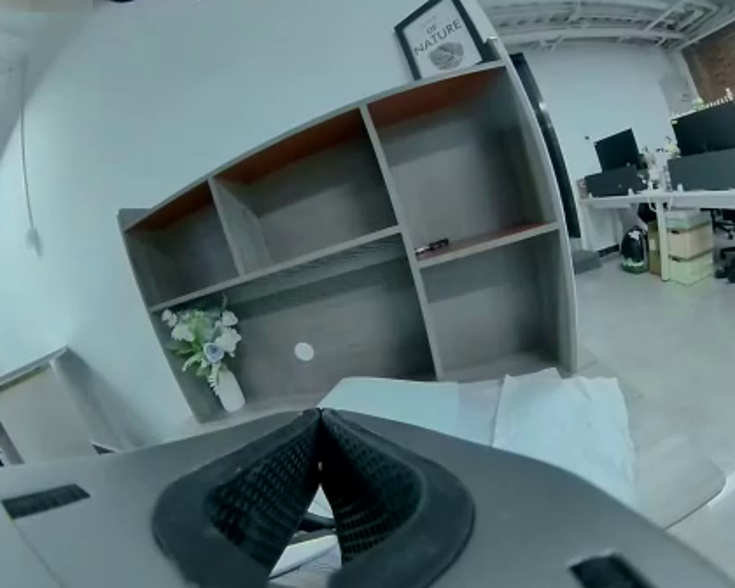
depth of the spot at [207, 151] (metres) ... 0.53
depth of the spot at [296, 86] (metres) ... 0.48
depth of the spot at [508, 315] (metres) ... 0.56
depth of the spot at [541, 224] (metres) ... 0.40
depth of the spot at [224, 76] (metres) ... 0.47
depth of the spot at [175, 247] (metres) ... 0.60
